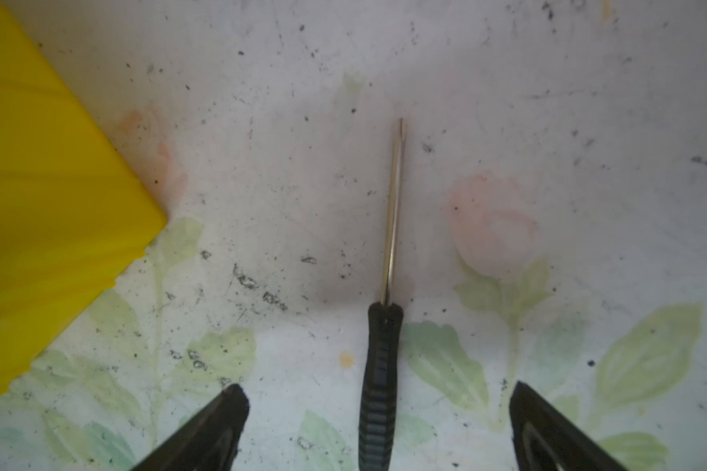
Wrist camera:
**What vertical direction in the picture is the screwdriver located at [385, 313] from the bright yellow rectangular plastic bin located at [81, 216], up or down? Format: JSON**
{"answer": "down"}

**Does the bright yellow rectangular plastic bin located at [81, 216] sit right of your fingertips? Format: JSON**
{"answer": false}

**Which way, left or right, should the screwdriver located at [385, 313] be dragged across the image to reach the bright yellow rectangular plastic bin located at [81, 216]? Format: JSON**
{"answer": "left"}

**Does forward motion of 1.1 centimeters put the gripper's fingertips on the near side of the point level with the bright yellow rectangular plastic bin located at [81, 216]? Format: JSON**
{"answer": true}

